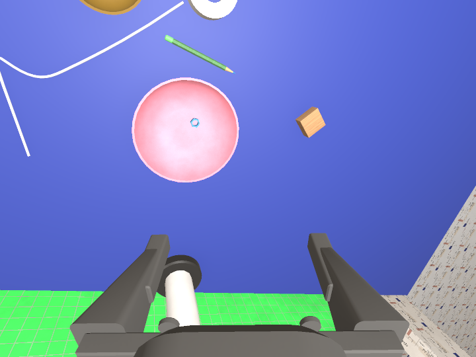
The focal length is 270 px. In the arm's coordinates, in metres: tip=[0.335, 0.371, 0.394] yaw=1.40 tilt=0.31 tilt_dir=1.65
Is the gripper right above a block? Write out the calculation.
Block: pixel (310, 121)
Where the gripper would land: (173, 114)
Gap right in the image ≈ 0.229 m
Gap up in the image ≈ -0.026 m
Image right, in the arm's axes = (cos(yaw), sin(yaw)) = (cos(1.40), sin(1.40)) = (0.170, 0.985)
Image up, in the arm's axes = (-sin(yaw), cos(yaw)) = (-0.985, 0.170)
Move = gap right × image right + gap up × image up = 0.229 × (0.170, 0.985) + (-0.026) × (-0.985, 0.170) = (0.065, 0.221) m
Goal = tip + move = (0.335, 0.371) + (0.065, 0.221) = (0.400, 0.592) m
Distance to move = √(0.065² + 0.221²) = 0.230 m
Lined up (within 0.02 m)? 0.230 ≥ 0.02, so no
